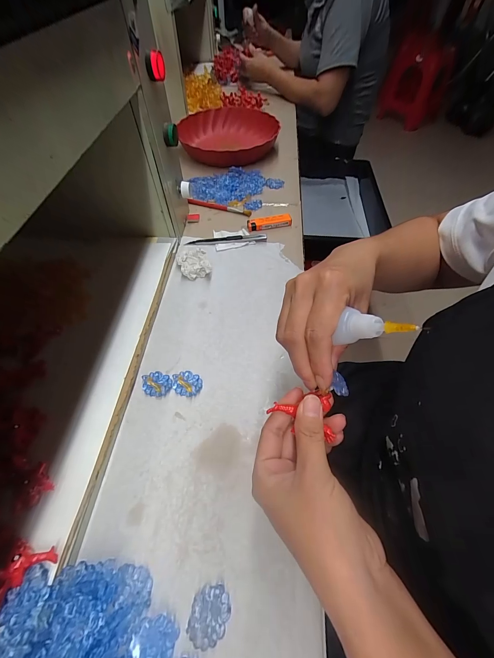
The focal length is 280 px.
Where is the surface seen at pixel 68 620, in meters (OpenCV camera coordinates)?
(-0.132, 0.216, 0.204)

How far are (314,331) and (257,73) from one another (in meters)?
1.086

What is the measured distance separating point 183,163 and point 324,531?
70.2 centimetres

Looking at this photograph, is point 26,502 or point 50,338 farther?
point 50,338

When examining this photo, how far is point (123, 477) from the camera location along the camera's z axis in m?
0.284

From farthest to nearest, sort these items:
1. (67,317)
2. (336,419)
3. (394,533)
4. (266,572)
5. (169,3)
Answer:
(169,3) → (67,317) → (394,533) → (266,572) → (336,419)

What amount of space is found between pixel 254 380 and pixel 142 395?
0.136m

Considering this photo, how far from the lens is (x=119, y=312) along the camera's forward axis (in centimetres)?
38.3

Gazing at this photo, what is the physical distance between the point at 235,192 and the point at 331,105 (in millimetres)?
549

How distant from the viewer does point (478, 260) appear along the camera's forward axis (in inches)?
10.97

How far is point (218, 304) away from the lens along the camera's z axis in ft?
1.340

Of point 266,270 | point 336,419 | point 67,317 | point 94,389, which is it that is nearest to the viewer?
point 336,419

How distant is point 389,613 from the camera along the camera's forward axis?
142 millimetres

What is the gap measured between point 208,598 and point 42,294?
0.400 metres

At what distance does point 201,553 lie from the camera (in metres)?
0.247

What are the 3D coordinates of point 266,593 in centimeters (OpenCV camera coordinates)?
(1.6, 22.3, 23.2)

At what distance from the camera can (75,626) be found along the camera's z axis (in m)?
0.203

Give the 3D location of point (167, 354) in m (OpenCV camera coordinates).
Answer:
(-0.105, 0.033, 0.363)

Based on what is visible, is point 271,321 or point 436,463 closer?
point 436,463

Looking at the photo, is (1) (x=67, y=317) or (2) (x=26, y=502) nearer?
(2) (x=26, y=502)

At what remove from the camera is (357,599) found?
0.140 meters

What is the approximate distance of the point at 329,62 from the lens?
73.9 centimetres

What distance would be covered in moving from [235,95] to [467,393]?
94.2cm
